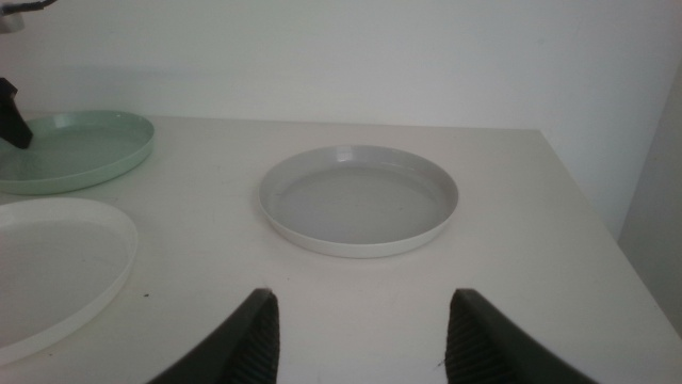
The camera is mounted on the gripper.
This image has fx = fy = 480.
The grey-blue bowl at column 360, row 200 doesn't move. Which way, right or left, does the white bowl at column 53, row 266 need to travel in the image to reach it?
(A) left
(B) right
(B)
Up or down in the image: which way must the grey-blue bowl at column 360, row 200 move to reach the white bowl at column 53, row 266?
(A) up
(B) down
(B)
